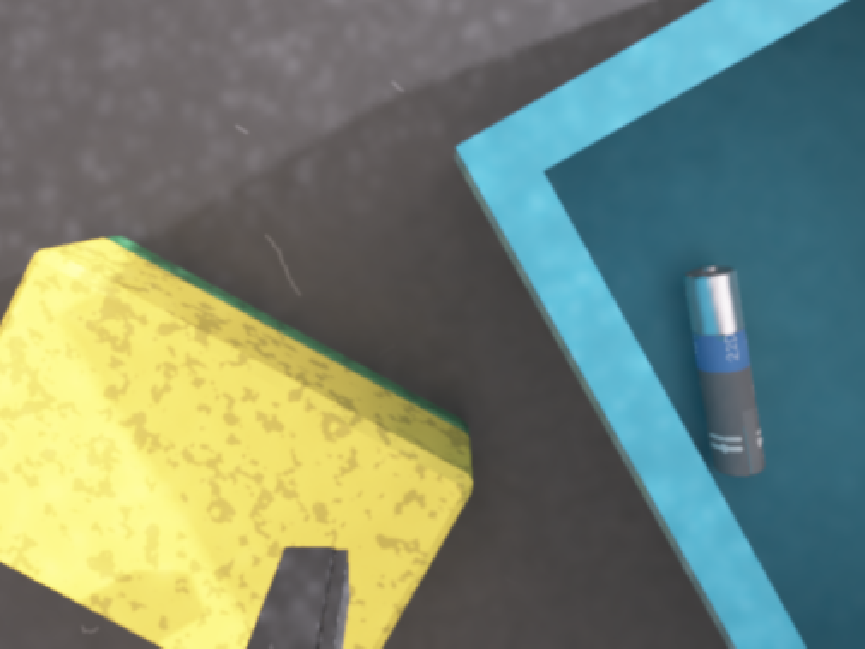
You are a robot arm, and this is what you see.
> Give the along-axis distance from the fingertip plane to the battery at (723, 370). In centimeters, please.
Approximately 3.7 centimeters.
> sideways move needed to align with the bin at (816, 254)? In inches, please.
Right by 2.1 inches.
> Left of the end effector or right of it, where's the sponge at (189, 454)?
Left.
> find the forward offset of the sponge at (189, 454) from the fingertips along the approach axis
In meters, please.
Approximately 0.022 meters.
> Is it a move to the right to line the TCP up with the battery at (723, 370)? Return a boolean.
True
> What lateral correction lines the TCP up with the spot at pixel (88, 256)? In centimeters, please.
Left by 10.1 centimeters.
